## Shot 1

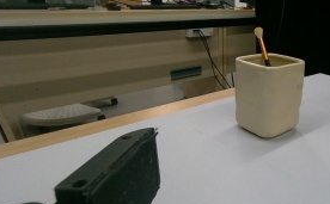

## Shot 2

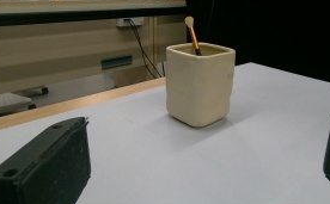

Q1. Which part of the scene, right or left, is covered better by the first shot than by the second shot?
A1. left

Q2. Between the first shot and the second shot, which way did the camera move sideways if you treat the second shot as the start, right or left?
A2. left

